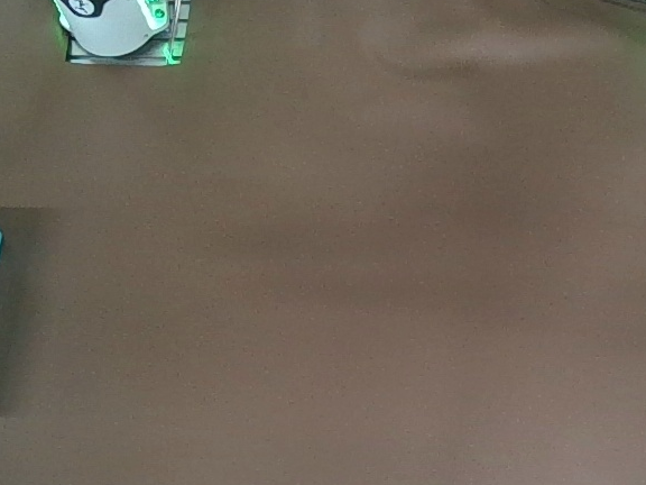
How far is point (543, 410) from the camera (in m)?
1.062
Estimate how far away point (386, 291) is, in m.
1.121
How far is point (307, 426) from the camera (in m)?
1.054
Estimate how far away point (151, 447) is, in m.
1.042
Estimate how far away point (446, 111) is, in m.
1.207
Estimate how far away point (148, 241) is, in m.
1.144
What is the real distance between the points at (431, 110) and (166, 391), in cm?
61.2
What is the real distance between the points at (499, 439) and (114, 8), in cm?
92.0
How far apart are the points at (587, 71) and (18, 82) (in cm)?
96.2
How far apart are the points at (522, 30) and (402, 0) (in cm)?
21.7
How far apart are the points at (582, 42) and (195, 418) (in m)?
0.886
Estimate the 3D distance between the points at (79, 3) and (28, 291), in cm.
45.9
